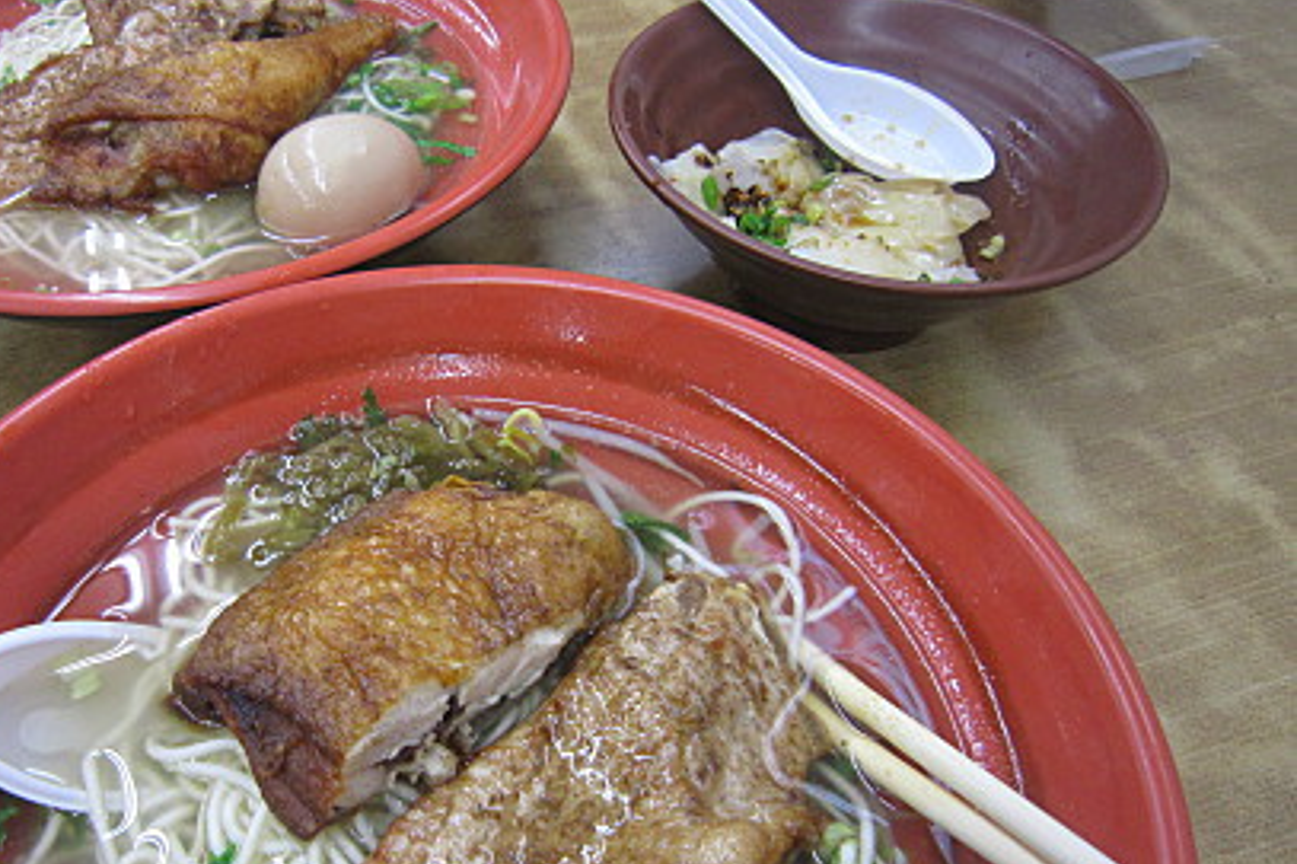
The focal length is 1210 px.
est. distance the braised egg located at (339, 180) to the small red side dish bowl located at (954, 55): 201 millimeters
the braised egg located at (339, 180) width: 37 millimeters
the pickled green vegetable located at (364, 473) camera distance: 281 millimeters
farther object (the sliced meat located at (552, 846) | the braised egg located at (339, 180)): The braised egg
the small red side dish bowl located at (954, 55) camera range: 387 millimeters
